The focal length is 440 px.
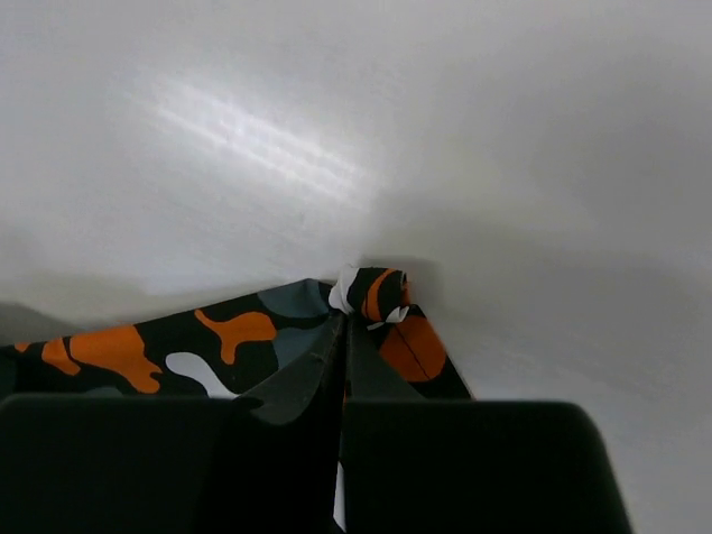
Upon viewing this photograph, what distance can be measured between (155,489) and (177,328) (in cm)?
13.1

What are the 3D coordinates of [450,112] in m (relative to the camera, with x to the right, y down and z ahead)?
(0.028, -0.046, 0.131)

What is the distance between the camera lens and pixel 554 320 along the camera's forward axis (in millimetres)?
142

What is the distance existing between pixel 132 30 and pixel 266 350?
0.369 ft

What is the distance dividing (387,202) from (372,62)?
4.2cm

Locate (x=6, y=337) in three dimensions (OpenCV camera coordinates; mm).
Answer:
(-142, 28, 180)

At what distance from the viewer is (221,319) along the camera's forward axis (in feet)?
0.49

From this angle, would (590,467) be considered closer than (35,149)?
Yes

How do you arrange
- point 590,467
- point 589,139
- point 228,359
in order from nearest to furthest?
point 590,467
point 589,139
point 228,359

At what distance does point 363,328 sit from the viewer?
12.9cm

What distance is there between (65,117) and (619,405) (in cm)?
21.3

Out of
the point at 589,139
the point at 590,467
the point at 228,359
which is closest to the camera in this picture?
the point at 590,467

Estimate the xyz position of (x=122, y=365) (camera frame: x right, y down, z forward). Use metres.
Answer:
(-0.083, 0.035, 0.157)

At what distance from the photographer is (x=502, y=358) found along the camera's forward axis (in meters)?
0.15

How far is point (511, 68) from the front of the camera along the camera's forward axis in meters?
0.12

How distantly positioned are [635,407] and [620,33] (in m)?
0.12

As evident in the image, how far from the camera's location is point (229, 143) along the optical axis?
144mm

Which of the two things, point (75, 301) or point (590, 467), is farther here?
point (75, 301)

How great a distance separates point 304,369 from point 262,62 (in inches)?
3.81

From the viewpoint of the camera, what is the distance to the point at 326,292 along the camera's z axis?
146 mm

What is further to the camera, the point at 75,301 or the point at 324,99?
the point at 75,301

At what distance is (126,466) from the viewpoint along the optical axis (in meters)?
0.03

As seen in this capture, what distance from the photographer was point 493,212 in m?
0.14
